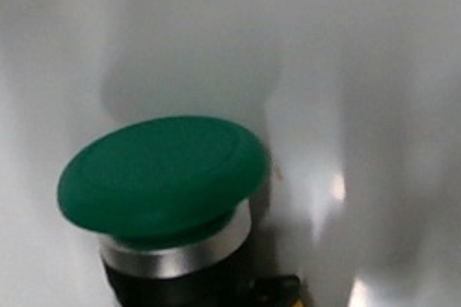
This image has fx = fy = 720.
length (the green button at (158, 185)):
38 millimetres.
